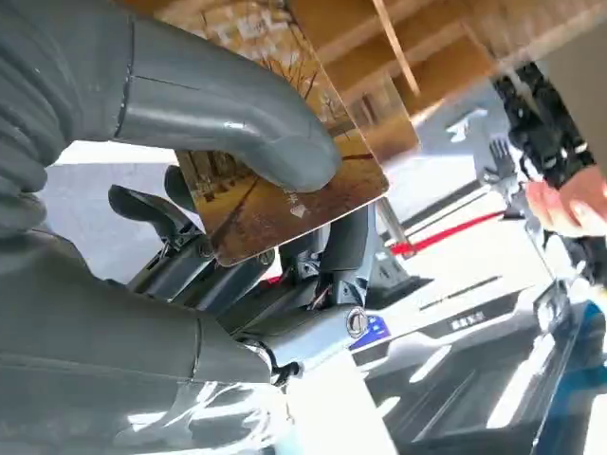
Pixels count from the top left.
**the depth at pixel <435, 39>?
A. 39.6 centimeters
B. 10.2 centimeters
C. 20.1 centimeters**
C

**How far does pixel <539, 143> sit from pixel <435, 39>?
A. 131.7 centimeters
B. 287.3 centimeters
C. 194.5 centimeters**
C

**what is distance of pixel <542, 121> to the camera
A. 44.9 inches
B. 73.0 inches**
B

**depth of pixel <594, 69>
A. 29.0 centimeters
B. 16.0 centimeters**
A

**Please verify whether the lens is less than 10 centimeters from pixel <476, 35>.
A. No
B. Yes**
A

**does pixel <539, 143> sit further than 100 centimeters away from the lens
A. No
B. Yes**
B

